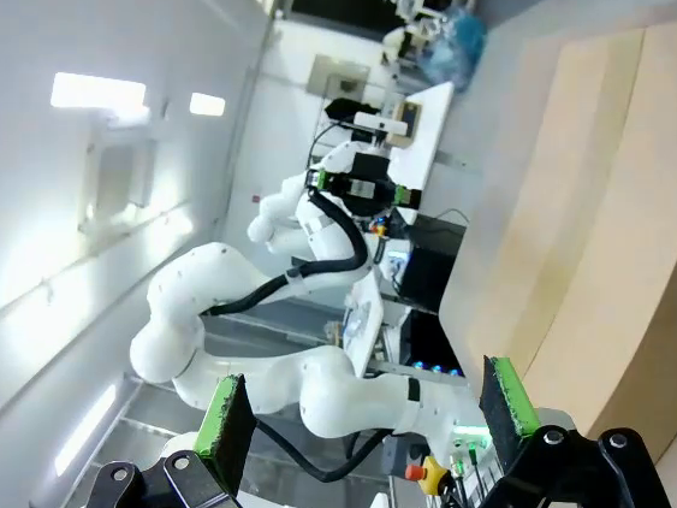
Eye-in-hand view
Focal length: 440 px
### How far off is the point at <421, 290> from whoever took this picture?
6.1 feet

### How far is it from the box near <611, 243> over to the point at <468, 450>?
2.1 feet

### please estimate depth for the point at <417, 55>
14.5 feet

### how far away is the point at <565, 158> from the point at <522, 281>
0.4 feet

### Which has the larger depth value, the point at <372, 4> or the box near <611, 243>?
the point at <372, 4>

